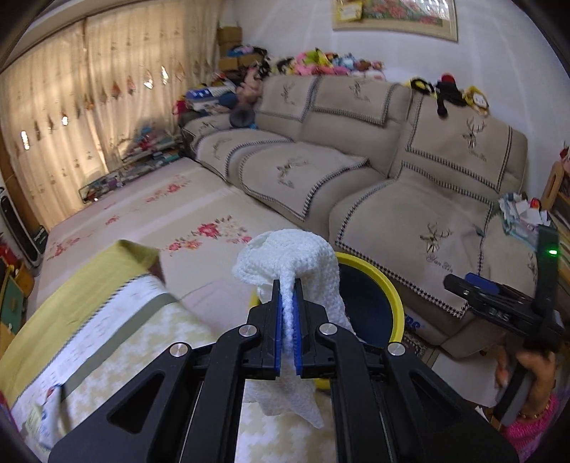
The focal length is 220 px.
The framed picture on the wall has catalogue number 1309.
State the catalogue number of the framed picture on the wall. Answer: 1309
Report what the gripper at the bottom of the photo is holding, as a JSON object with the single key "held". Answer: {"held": "crumpled white sheet"}
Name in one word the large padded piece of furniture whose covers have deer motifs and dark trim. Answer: sofa
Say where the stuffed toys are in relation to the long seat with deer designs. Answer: on top of its backrest
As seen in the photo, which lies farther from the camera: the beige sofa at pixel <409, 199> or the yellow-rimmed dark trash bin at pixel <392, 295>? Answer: beige sofa
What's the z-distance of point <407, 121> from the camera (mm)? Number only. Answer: 987
